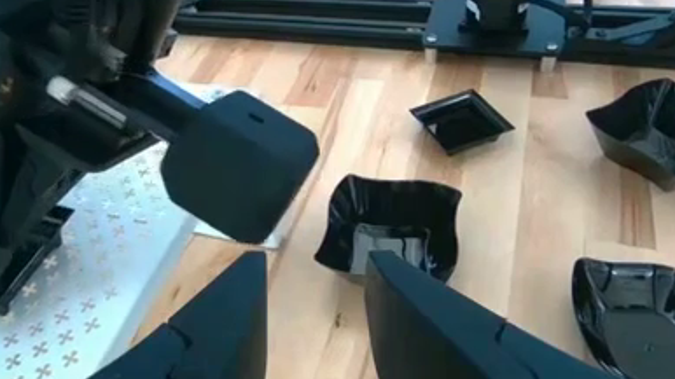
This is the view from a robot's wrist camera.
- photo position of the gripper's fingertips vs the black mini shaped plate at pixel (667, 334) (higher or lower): higher
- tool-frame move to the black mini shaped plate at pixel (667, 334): right: 0.21 meters; down: 0.13 meters; forward: 0.17 meters
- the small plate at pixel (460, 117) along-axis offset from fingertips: 0.38 meters
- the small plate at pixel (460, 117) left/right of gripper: right
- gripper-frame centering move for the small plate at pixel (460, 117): right: 0.15 meters; down: 0.06 meters
